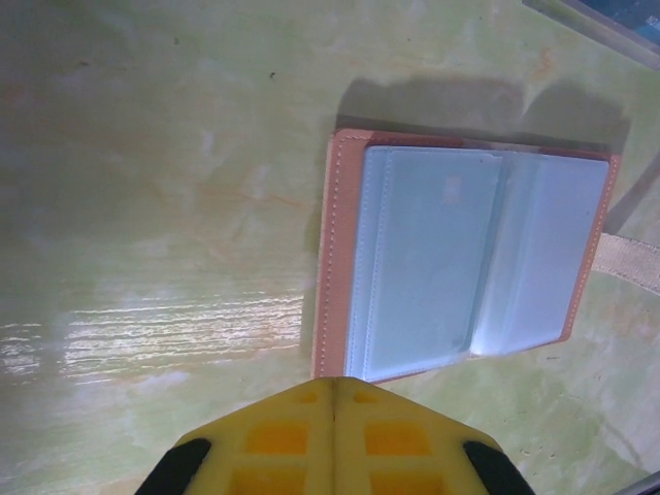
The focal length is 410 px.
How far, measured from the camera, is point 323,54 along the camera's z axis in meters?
0.130

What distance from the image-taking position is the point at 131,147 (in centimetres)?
11.5

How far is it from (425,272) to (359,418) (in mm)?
98

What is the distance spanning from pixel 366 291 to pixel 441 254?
0.114 ft

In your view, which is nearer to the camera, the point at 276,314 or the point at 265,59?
the point at 265,59

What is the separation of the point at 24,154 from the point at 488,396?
233 mm

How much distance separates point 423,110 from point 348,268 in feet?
0.215

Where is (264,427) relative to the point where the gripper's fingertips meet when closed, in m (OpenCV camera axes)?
(-0.013, 0.002, -0.024)

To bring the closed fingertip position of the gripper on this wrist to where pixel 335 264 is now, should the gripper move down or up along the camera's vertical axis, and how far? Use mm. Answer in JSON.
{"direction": "up", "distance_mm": 23}

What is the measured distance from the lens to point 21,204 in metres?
0.108

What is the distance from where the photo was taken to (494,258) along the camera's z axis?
6.95 inches

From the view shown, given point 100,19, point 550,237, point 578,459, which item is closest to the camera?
point 100,19

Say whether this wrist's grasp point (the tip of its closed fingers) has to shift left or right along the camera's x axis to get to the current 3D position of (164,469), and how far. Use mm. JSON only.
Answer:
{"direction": "left", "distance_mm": 25}

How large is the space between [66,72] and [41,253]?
5.0cm

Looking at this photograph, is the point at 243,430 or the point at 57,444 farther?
the point at 57,444

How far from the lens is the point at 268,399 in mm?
79

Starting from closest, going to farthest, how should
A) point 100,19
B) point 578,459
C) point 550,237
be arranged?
point 100,19
point 550,237
point 578,459

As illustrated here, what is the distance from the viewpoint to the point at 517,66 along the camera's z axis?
164mm

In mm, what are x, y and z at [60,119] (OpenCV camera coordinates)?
(-71, -34, 106)

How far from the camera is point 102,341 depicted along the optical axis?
0.128m

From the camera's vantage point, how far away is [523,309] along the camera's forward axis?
19.2 centimetres

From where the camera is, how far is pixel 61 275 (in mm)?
118

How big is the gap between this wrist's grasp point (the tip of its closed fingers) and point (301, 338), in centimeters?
6.6

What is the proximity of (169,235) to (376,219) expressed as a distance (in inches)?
2.77

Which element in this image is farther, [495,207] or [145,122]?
[495,207]

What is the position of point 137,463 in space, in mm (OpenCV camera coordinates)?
(-70, 79, 147)

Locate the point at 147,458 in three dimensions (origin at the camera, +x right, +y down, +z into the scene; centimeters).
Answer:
(-6.7, 7.8, 14.8)
